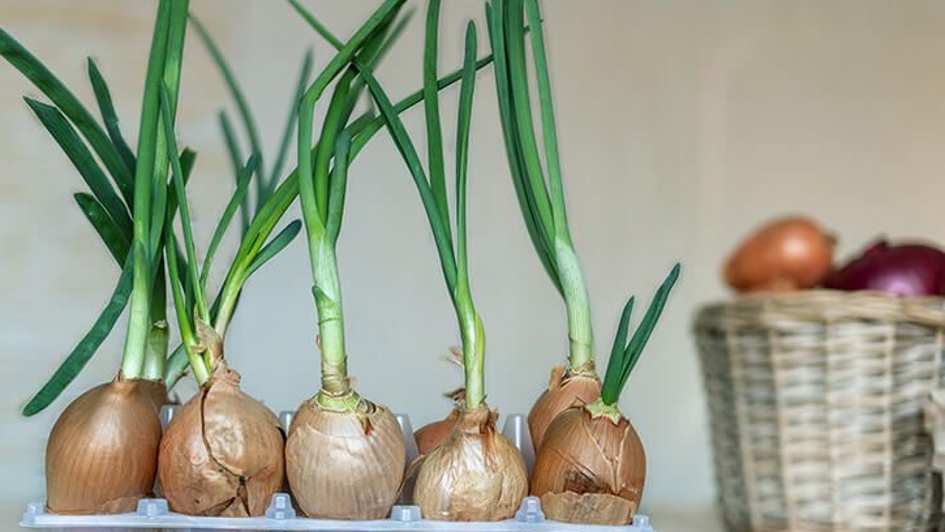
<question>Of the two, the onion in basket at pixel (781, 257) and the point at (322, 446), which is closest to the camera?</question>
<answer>The point at (322, 446)</answer>
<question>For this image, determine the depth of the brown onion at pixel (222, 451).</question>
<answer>Approximately 571mm</answer>
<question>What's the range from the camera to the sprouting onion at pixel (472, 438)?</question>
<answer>Approximately 584mm</answer>
